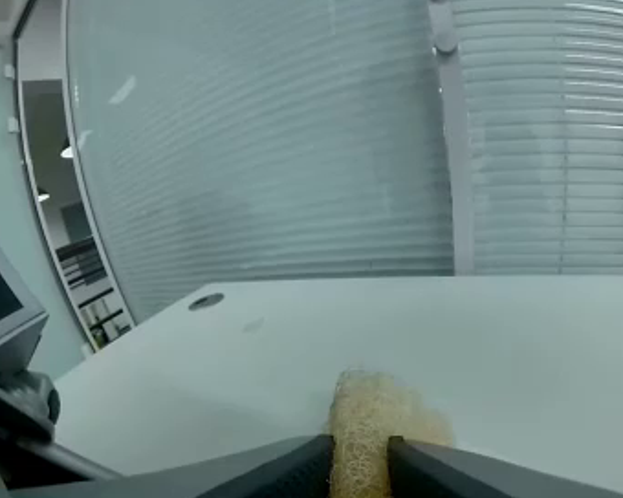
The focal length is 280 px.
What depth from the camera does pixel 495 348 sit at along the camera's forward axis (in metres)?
0.191

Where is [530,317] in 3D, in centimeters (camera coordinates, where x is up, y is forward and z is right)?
(-6.3, 21.5, 21.8)

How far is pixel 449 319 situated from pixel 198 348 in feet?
0.968

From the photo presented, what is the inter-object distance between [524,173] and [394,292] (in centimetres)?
26.5

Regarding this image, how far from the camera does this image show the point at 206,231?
25.53 inches

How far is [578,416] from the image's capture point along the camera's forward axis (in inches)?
4.03

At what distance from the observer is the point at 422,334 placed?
24.2cm

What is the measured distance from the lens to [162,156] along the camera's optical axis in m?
0.644

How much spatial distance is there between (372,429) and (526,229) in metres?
0.409

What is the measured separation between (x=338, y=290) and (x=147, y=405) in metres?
0.277

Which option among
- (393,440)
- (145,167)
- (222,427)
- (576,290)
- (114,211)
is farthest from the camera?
(114,211)

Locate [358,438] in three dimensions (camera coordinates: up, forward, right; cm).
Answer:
(-7.6, 9.3, 1.6)

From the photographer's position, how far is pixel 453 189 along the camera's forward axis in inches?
14.18

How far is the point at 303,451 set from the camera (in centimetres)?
8.3

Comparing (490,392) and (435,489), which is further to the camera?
(490,392)

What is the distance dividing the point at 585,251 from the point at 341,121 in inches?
17.48

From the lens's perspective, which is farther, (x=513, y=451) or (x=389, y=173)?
(x=389, y=173)

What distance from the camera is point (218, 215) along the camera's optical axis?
2.016 feet

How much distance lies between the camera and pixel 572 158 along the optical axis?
0.287m

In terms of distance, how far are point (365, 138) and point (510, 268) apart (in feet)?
1.032

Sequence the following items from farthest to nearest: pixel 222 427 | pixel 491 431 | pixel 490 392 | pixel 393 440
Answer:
1. pixel 222 427
2. pixel 490 392
3. pixel 491 431
4. pixel 393 440

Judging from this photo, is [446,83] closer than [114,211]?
Yes

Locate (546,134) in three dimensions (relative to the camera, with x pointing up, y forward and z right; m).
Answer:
(0.180, 0.299, 0.321)
